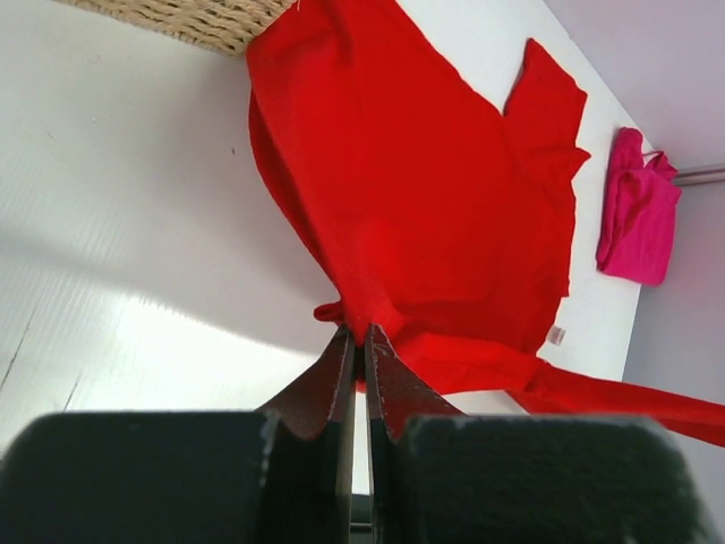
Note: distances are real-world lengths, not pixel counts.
[INFO] distance point 128,188 to point 150,269: 6.3 cm
[INFO] point 589,48 distance from lens: 70.0 cm
[INFO] point 128,188 camera range: 33.5 cm
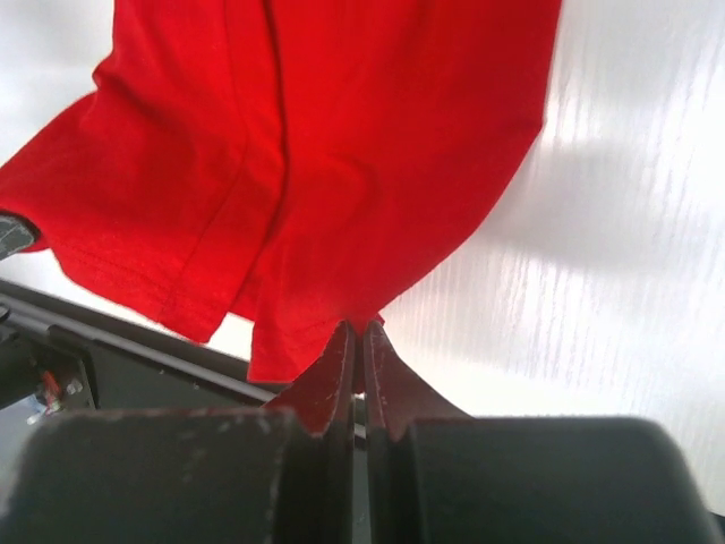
[INFO] distance point 377,340 to point 480,186: 9.6 cm
[INFO] point 526,478 distance from lens: 3.1 cm
[INFO] point 303,294 camera range: 23.0 cm
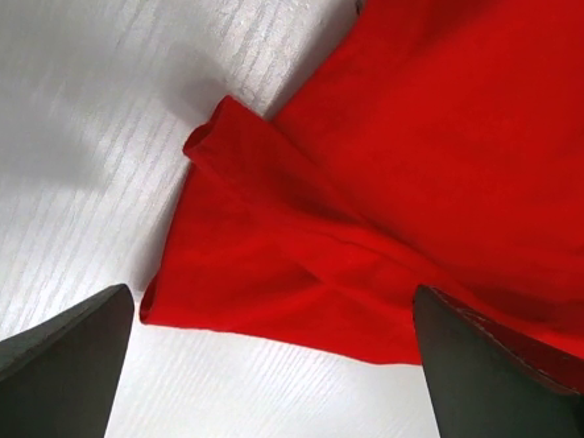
[INFO] distance point 563,180 to point 235,355: 17.8 cm
[INFO] point 402,298 distance from lens: 23.3 cm
[INFO] point 361,397 camera range: 29.9 cm
